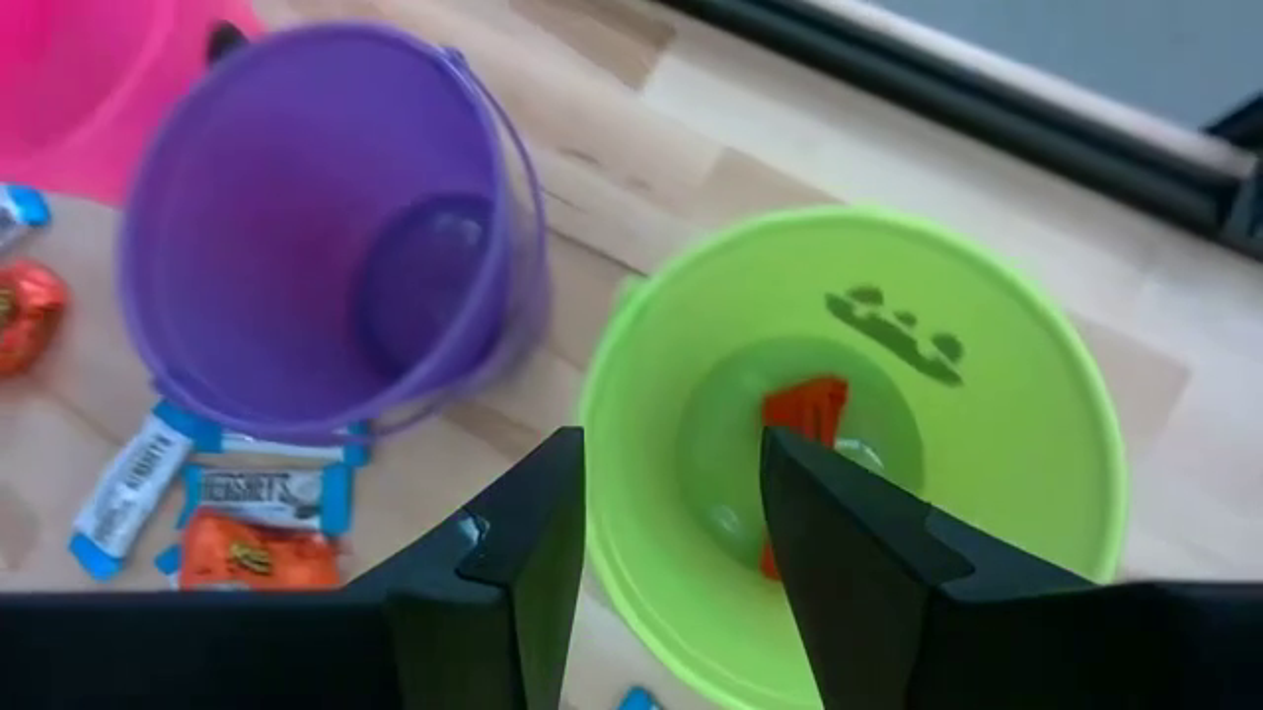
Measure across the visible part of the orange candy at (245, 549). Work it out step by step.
Real size ≈ 7.7 cm
Opposite edges: (183, 548), (337, 552)
Apparent size = sqrt((337 - 183)^2 + (552 - 548)^2) = 154 px
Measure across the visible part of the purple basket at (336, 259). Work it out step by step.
Real size ≈ 17.3 cm
Opposite edges: (121, 252), (541, 211)
Apparent size = sqrt((541 - 121)^2 + (252 - 211)^2) = 422 px
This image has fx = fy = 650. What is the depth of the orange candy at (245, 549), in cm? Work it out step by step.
Distance = focal length * real size / apparent size = 650 * 7.7 / 154 = 32.5 cm
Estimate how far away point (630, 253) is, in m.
0.315
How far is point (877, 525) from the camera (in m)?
0.071
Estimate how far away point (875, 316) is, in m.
0.242
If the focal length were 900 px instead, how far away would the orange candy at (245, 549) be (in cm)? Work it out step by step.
Distance = focal length * real size / apparent size = 900 * 7.7 / 154 = 45.0 cm
